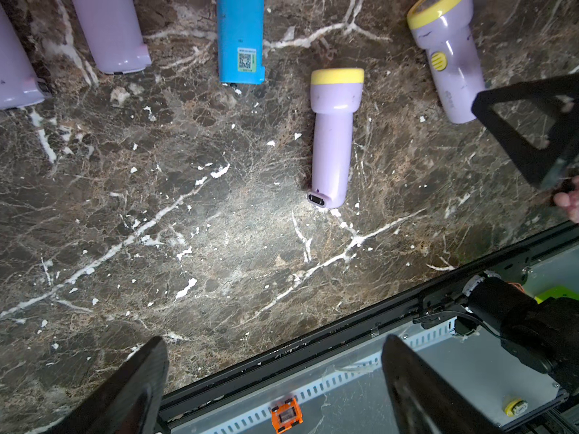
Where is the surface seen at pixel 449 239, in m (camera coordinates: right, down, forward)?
(0.229, 0.030, 0.371)

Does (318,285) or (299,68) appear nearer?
(299,68)

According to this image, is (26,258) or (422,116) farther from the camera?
(422,116)

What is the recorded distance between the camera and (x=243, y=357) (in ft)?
1.111

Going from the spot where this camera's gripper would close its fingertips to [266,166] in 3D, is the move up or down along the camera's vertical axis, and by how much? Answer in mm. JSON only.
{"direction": "up", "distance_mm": 97}

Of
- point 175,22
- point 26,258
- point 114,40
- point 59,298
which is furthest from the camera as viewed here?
point 59,298

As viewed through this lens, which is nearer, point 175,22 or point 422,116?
point 175,22

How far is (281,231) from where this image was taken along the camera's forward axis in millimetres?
285

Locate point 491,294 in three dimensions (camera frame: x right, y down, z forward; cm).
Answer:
(28.7, 10.4, 37.4)

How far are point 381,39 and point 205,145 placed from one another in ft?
0.652

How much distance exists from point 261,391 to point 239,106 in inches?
14.51

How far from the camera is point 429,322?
41.6cm

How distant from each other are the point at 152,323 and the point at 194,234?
0.119 meters

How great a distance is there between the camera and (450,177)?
330 millimetres

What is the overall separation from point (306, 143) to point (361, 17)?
0.386ft

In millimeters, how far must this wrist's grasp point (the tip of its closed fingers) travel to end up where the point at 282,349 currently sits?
287

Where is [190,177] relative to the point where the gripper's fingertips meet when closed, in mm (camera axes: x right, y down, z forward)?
(-91, -84, 137)

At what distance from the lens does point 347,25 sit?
22.8 cm

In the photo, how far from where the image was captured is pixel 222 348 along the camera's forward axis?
1.056 ft

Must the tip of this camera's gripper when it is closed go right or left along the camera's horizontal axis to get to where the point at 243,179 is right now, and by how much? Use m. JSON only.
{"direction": "left", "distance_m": 0.042}

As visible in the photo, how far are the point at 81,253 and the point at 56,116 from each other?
0.121 m

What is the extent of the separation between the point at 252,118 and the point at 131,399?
21.4 centimetres

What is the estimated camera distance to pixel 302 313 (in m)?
0.340

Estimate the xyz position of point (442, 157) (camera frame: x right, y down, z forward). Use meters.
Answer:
(0.187, -0.069, 0.314)

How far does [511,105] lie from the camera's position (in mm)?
316

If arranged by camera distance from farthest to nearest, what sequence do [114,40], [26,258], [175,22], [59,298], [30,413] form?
[30,413] > [59,298] > [26,258] > [175,22] > [114,40]

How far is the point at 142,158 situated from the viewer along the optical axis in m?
0.215
